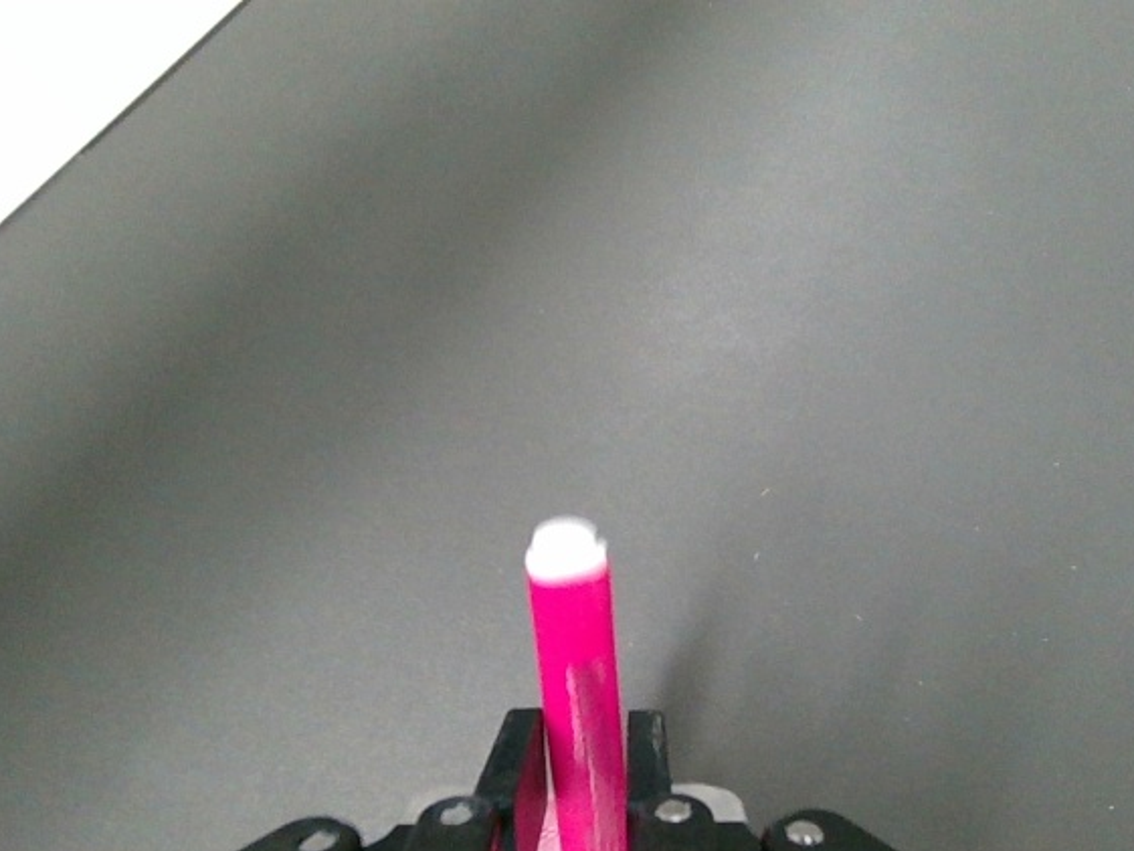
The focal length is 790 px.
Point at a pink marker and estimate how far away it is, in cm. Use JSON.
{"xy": [564, 560], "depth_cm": 13.1}
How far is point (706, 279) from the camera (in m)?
0.351
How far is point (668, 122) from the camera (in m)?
0.388
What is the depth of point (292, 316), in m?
0.332
